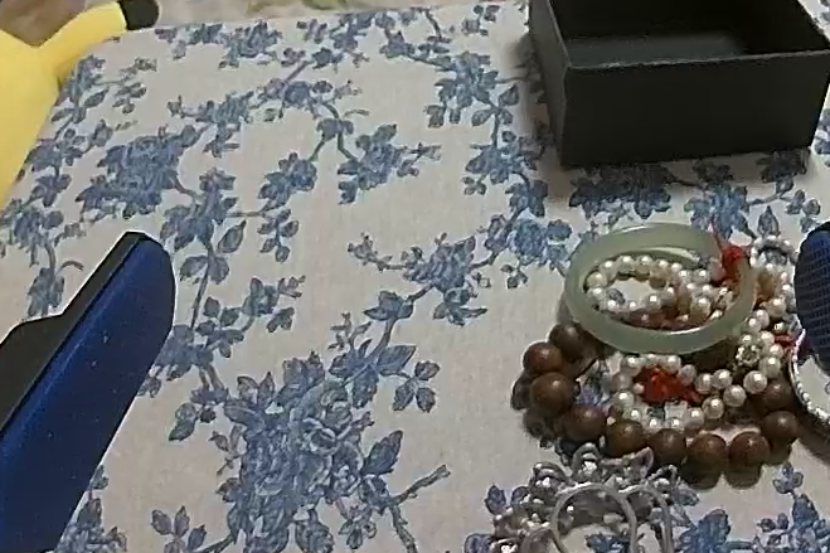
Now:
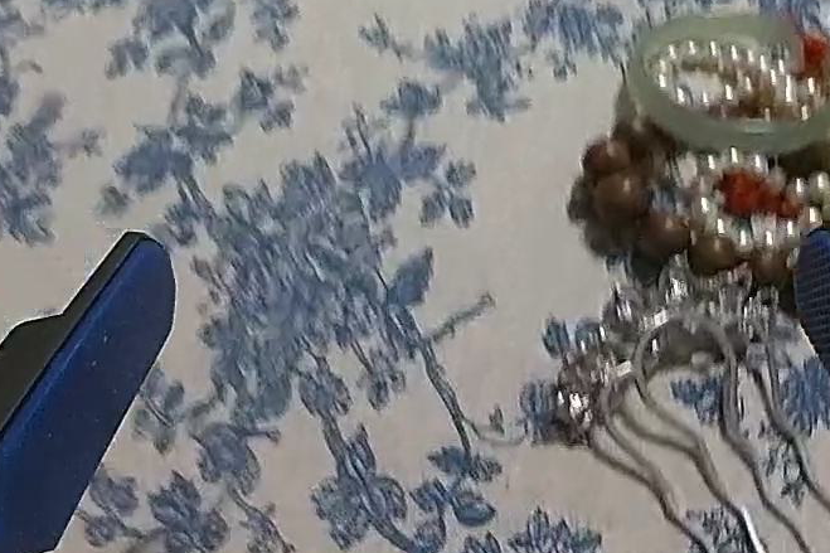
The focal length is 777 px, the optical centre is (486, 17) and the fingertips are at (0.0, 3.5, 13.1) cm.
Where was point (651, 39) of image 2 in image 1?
[591, 253]
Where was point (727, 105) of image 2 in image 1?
[651, 309]
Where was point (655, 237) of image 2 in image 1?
[577, 425]
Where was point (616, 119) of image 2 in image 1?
[555, 325]
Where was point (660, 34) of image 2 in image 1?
[600, 248]
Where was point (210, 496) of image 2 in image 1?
out of view
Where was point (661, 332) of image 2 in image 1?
[575, 499]
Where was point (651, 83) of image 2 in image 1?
[586, 296]
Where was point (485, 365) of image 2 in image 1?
[439, 520]
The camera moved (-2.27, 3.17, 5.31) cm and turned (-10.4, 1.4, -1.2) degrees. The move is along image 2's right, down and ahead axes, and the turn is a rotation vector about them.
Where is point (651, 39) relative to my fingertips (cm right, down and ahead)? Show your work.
Same point in image 1: (591, 253)
Lens distortion: small
Corrected for the turn = (591, 253) rotated by (10.4, -1.4, 1.2) degrees = (565, 107)
Disparity in x = 565 − 651 = -86 px
Pixels from centre = 565 − 486 = 79 px
Depth = (focal length × move right − pixels from centre × move ahead) ÷ disparity = (777 × (-2.27) − 79 × 5.31) ÷ (-86) = (-1763.79 − 419.49) ÷ (-86) = -2183.28 ÷ (-86) = 25.4 cm
Right of the camera = (x − centre x) × depth ÷ focal length = (651 − 486) × 25.4 ÷ 777 = 5.4 cm
Down from the camera = (y − centre y) × depth ÷ focal length = (39 − 17) × 25.4 ÷ 777 = 0.7 cm
From the fingertips = (right, down, depth) − fingertips = (5.4, 0.7, 25.4) − (0.0, 3.5, 13.1) = (5.4, -2.8, 12.3) cm
Between the fingers? no
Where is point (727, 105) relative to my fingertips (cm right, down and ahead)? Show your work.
Same point in image 1: (651, 309)
Lens distortion: noticeable, but triangulation still works here
Corrected for the turn = (651, 309) rotated by (10.4, -1.4, 1.2) degrees = (619, 159)
Disparity in x = 619 − 727 = -108 px
Pixels from centre = 619 − 486 = 133 px
Depth = (focal length × move right − pixels from centre × move ahead) ÷ disparity = (777 × (-2.27) − 133 × 5.31) ÷ (-108) = (-1763.79 − 706.23) ÷ (-108) = -2470.02 ÷ (-108) = 22.9 cm
Right of the camera ≈ 7.4 cm
Down from the camera ≈ 2.7 cm
From the fingertips = (right, down, depth) − fingertips = (7.4, 2.7, 22.9) − (0.0, 3.5, 13.1) = (7.4, -0.8, 9.8) cm
Between the fingers? no
